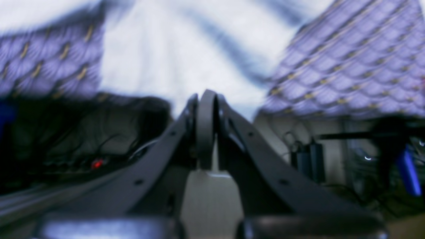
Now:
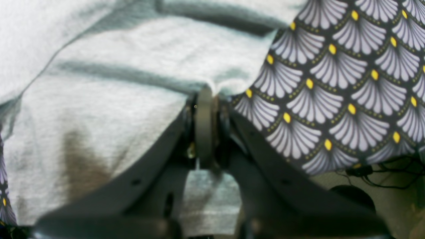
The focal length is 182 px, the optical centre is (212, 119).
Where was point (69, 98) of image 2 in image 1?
[178, 15]
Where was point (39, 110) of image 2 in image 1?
[158, 15]
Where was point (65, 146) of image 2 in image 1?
[170, 42]
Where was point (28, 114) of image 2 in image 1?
[149, 15]
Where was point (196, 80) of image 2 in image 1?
[254, 34]
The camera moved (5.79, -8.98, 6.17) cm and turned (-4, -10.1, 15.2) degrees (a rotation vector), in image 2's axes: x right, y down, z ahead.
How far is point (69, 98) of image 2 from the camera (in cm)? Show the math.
Match in image 1: (178, 15)
Lens distortion: small
With the camera's turn undone = (178, 15) rotated by (4, 10.1, -15.2) degrees = (182, 10)
Parallax in x = 182 - 69 = 113 px
Pixels from centre = 182 - 212 = -30 px
Depth = (focal length * move right - pixels from centre * move ahead) / parallax = (182 * 5.79 - (-30) * 6.17) / 113 = (1053.78 - (-185.1)) / 113 = 1238.88 / 113 = 11.0 cm
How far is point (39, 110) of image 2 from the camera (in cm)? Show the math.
Match in image 1: (158, 15)
Lens distortion: small
With the camera's turn undone = (158, 15) rotated by (4, 10.1, -15.2) degrees = (163, 17)
Parallax in x = 163 - 39 = 124 px
Pixels from centre = 163 - 212 = -49 px
Depth = (focal length * move right - pixels from centre * move ahead) / parallax = (182 * 5.79 - (-49) * 6.17) / 124 = (1053.78 - (-302.33)) / 124 = 1356.11 / 124 = 10.9 cm
